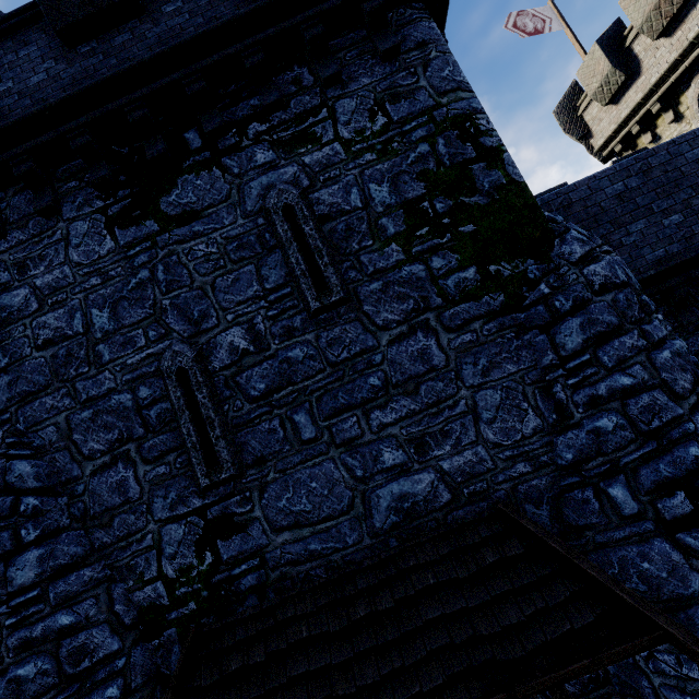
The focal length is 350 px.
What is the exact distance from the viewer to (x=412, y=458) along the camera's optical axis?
468cm

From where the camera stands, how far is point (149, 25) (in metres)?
5.46

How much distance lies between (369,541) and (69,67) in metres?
8.42

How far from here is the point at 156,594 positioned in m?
4.73

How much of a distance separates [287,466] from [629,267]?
8084 mm

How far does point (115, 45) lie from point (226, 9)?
6.04 ft

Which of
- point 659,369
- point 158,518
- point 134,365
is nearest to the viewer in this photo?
point 659,369

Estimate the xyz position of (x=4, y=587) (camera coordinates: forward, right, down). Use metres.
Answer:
(4.45, -4.38, 3.02)

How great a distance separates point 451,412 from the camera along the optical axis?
4.71 meters

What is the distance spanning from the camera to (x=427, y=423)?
4.72 meters

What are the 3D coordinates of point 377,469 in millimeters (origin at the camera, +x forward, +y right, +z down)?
(4695, 374, 1607)

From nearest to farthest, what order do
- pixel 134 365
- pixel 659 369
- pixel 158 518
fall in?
pixel 659 369 < pixel 158 518 < pixel 134 365

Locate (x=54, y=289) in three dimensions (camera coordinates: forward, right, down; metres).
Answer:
(5.52, -4.67, -0.94)

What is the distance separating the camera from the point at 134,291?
17.7 ft

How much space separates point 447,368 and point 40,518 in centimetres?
596

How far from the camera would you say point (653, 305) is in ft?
16.7

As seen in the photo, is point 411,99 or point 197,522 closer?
point 197,522

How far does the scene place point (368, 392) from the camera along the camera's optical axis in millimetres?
4848

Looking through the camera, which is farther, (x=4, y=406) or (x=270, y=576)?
(x=4, y=406)

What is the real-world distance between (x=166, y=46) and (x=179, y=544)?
731 centimetres

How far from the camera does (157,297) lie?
534cm

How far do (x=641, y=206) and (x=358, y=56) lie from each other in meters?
6.74

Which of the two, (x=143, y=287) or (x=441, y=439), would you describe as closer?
(x=441, y=439)
